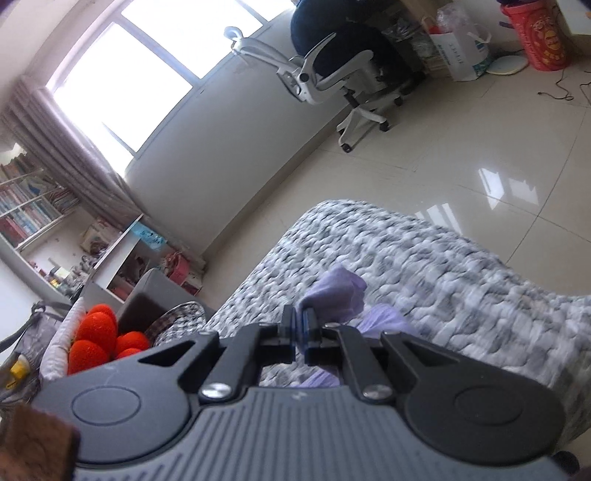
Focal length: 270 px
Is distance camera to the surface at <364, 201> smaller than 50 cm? No.
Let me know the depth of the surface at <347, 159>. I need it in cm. 149.3 cm.
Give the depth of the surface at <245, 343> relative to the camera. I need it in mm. 80 mm.
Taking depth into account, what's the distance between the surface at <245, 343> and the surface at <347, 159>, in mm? 1535 mm.
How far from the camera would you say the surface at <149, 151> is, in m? 1.717 m.
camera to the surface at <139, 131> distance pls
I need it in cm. 167.4 cm.
